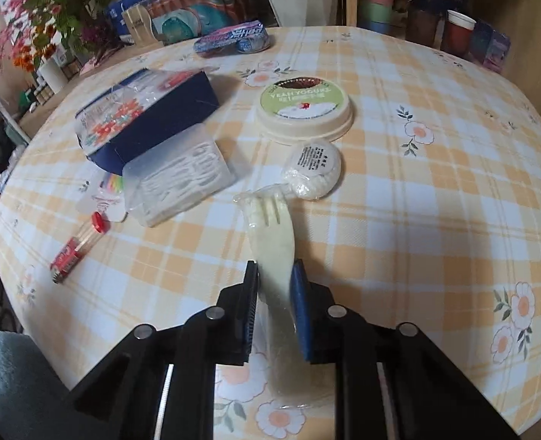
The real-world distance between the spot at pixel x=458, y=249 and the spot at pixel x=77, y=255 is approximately 300 millimetres.
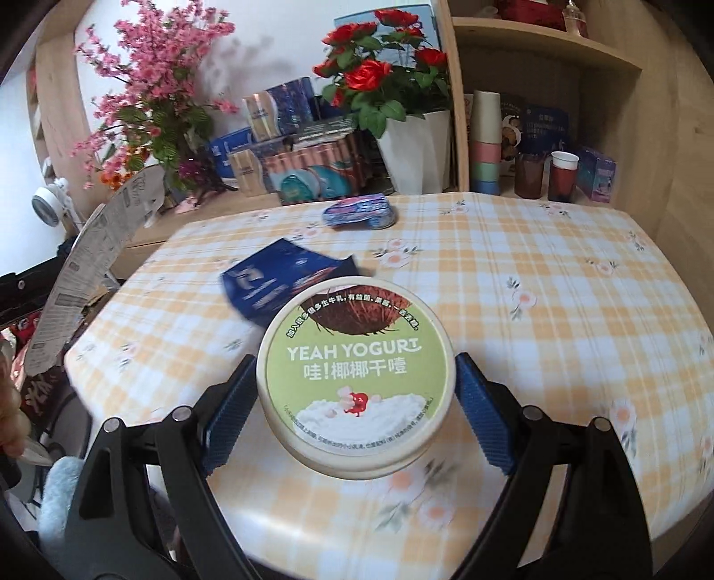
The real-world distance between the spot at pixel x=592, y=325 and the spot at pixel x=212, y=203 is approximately 1118 millimetres.
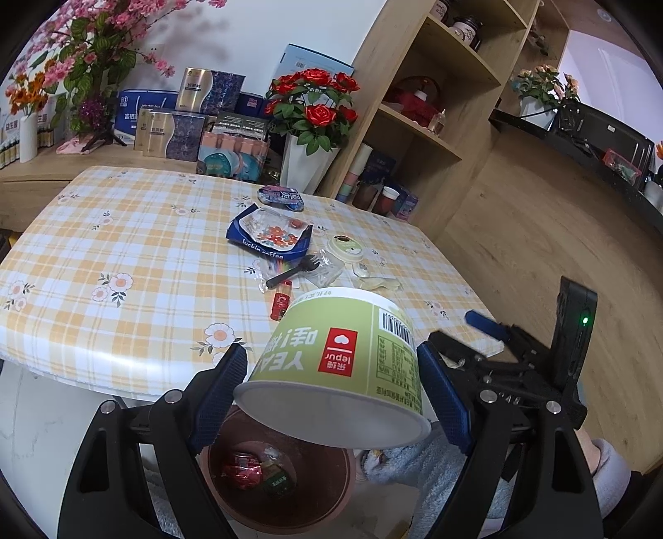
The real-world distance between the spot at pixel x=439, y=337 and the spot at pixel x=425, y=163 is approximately 995 millimetres.
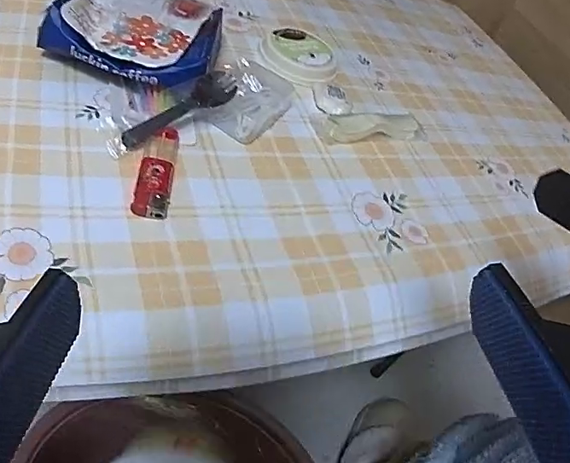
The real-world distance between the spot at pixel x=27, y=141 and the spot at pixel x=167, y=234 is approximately 122 millimetres.
